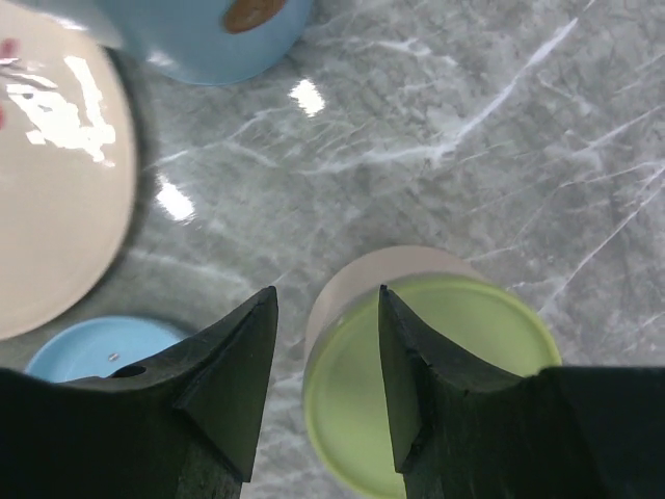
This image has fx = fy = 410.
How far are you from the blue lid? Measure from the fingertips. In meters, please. about 0.163 m
